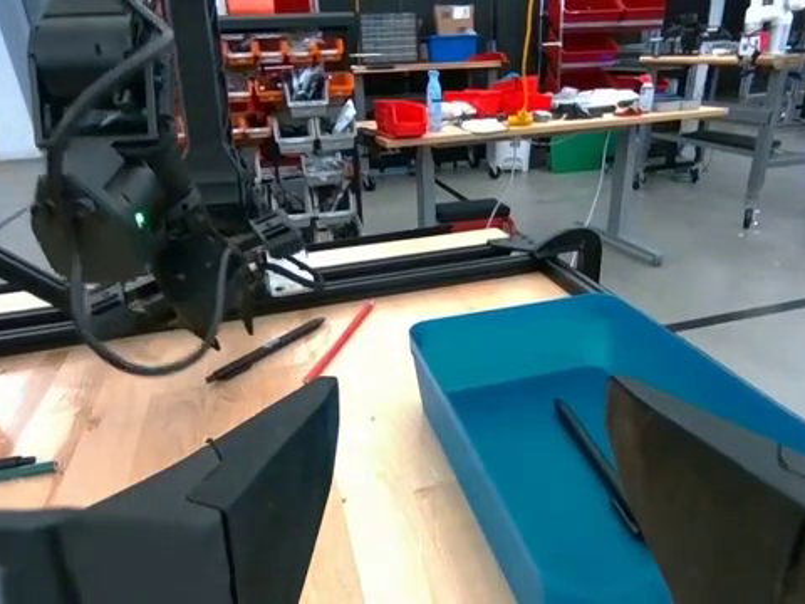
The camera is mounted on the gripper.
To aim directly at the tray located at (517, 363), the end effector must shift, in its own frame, down.
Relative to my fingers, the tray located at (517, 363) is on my right.
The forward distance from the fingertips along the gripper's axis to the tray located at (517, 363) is 321 millimetres.
